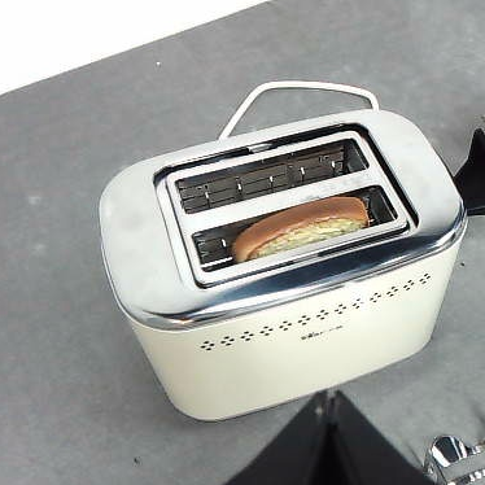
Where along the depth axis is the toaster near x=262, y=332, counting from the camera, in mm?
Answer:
approx. 391 mm
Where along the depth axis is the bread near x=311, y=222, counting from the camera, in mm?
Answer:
approx. 394 mm
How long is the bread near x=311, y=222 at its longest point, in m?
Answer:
approx. 0.096 m
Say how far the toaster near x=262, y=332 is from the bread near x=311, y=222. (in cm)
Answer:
approx. 8.1 cm
